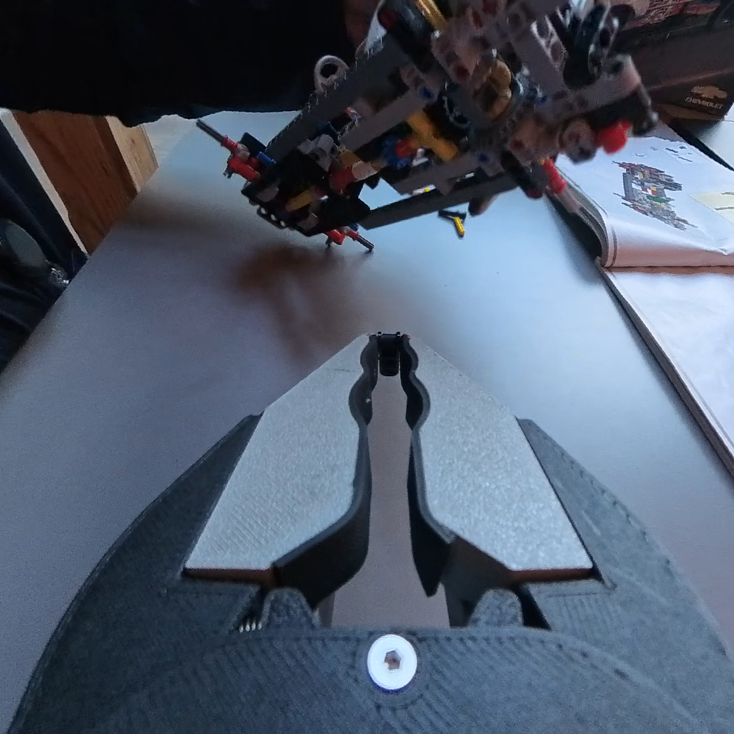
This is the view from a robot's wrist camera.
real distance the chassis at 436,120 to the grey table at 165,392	18.6 cm
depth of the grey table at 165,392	22.9 cm
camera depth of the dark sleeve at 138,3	28.7 cm
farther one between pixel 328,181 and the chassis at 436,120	pixel 328,181
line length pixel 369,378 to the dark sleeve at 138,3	33.2 cm
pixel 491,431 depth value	9.0 cm
